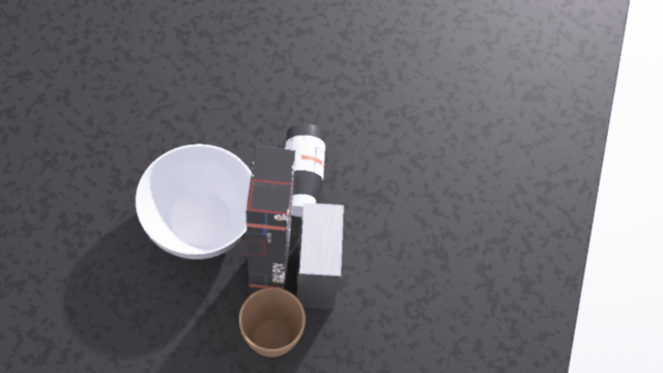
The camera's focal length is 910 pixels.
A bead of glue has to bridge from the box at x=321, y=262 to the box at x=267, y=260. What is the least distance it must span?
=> 11 mm.
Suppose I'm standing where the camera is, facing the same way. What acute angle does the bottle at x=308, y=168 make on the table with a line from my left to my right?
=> 87°.
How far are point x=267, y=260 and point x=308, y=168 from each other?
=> 166 mm.
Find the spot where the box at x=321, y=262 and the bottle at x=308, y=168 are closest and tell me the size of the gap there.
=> 27 mm.
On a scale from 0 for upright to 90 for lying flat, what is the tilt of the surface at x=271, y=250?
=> 0°.
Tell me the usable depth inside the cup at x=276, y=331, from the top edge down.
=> 62 mm.
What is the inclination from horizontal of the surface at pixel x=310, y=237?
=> 0°.
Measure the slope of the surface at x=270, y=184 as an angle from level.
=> 0°.
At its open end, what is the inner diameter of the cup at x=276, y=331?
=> 61 mm.
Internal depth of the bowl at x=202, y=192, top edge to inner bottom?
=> 52 mm.
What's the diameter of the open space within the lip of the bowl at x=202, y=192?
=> 124 mm.
